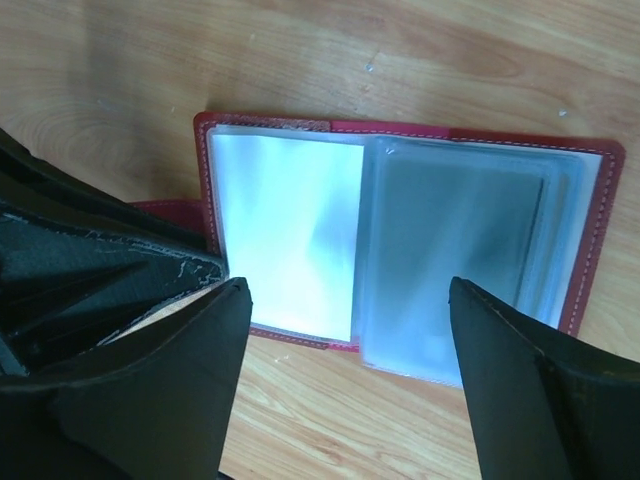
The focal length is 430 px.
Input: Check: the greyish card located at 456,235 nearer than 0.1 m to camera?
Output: no
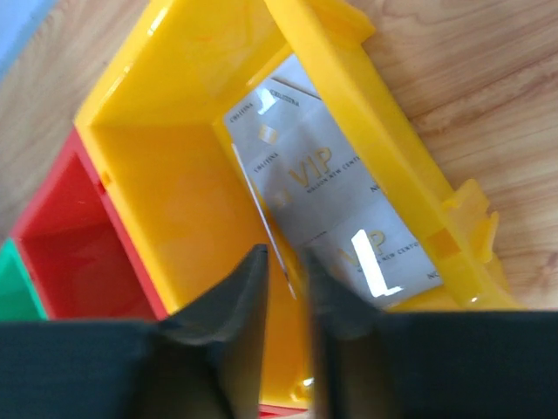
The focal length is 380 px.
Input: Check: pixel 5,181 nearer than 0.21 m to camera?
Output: no
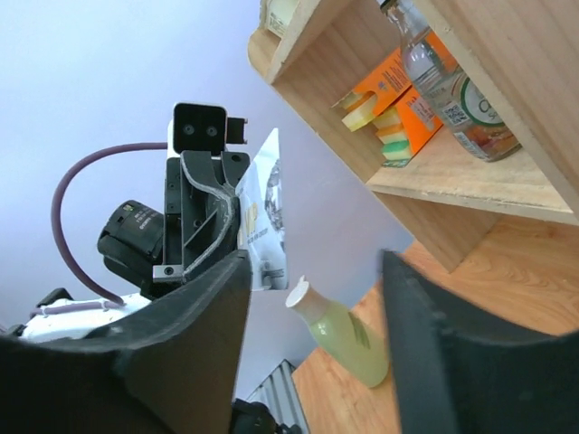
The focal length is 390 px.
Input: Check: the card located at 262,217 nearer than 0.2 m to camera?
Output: yes
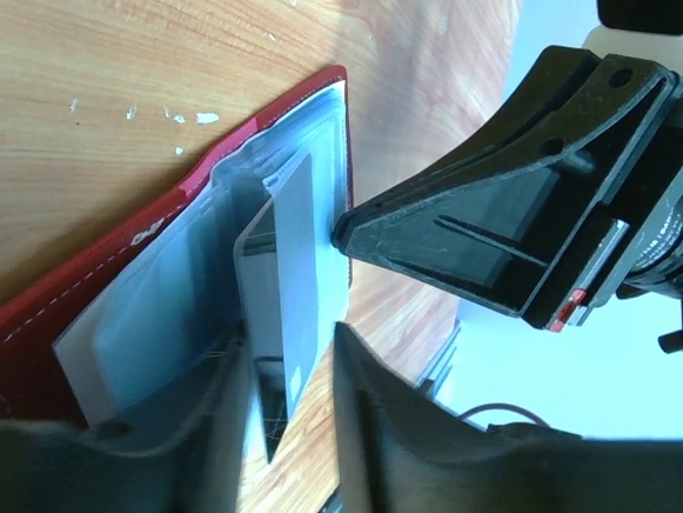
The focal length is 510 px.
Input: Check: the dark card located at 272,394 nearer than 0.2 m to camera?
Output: yes
